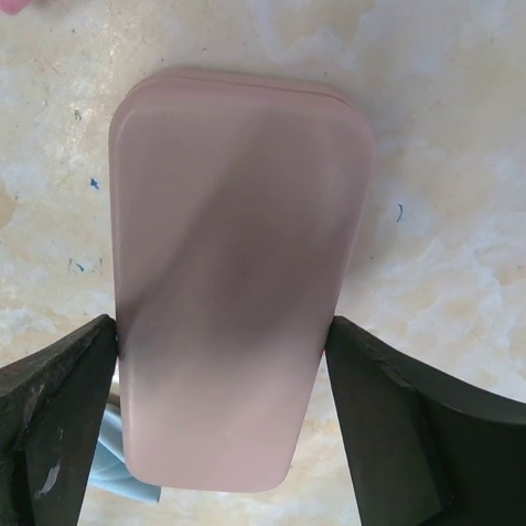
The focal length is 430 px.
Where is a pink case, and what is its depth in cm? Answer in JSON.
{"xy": [242, 172], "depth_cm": 11.4}
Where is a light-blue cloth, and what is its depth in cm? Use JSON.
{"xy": [109, 475], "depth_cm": 19.9}
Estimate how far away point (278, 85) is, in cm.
11.6
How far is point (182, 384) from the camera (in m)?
0.151
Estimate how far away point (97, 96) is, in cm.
12.8
